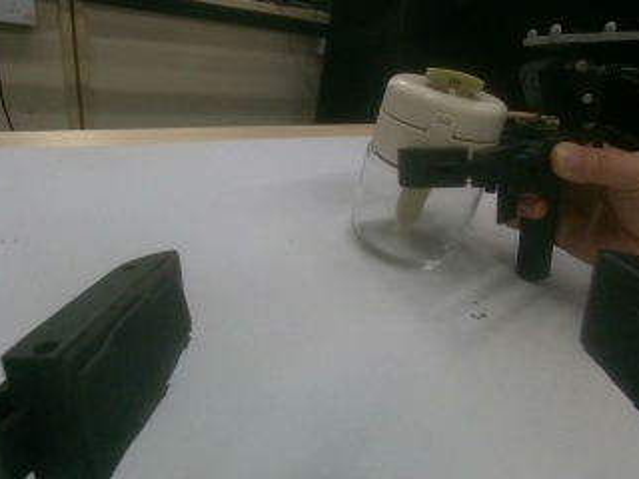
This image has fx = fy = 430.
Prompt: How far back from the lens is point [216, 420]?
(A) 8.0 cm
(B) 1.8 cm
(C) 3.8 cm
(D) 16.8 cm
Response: D

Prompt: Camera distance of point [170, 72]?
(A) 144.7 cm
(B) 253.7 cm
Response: A

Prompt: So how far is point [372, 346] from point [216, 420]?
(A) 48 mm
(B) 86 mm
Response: B

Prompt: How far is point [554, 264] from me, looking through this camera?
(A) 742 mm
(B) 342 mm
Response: B

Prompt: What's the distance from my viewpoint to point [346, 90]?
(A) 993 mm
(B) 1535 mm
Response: B

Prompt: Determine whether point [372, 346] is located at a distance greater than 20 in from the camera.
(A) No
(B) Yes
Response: A

